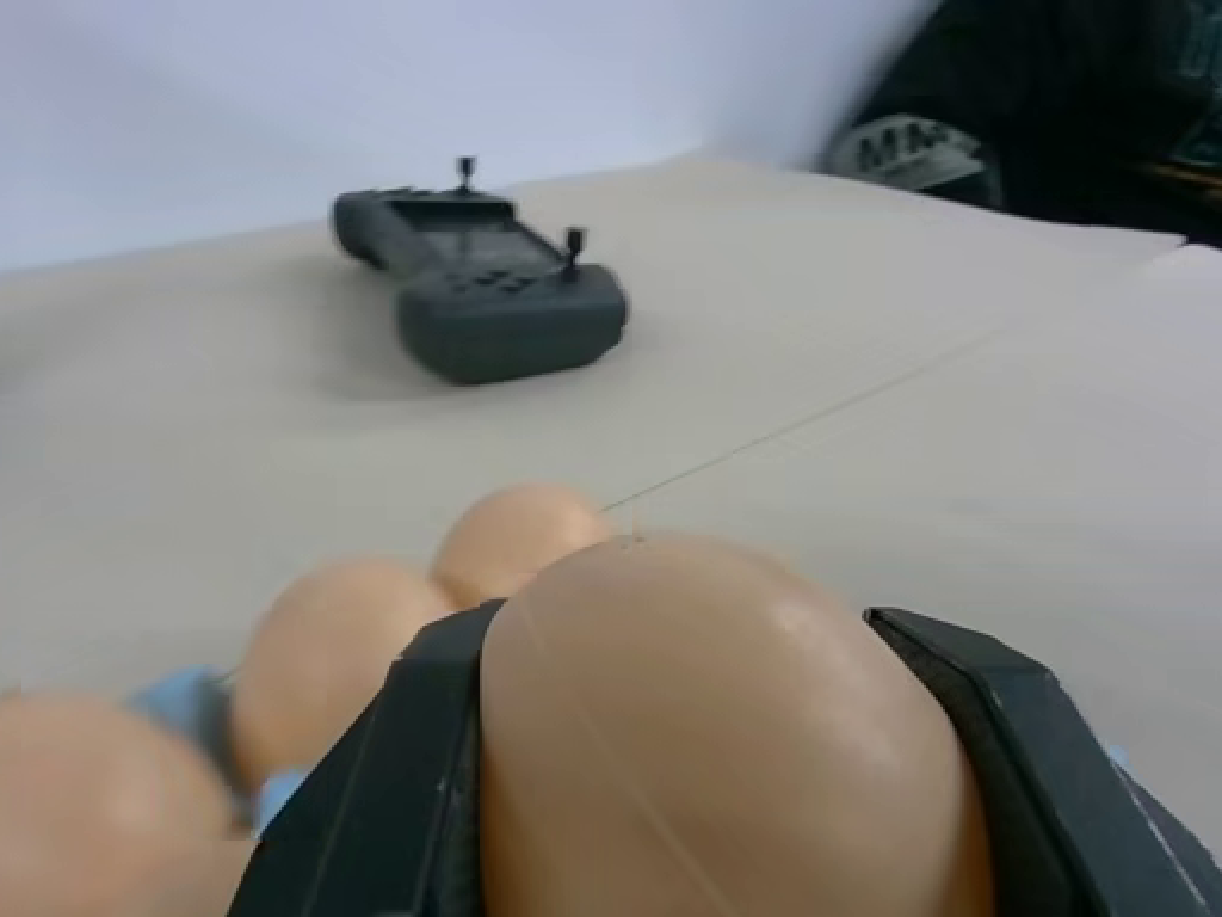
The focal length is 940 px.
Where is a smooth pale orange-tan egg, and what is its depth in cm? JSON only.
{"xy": [741, 882], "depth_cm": 6.4}
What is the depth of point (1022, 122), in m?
0.859
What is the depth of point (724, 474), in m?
0.324
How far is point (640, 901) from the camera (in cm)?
6.6
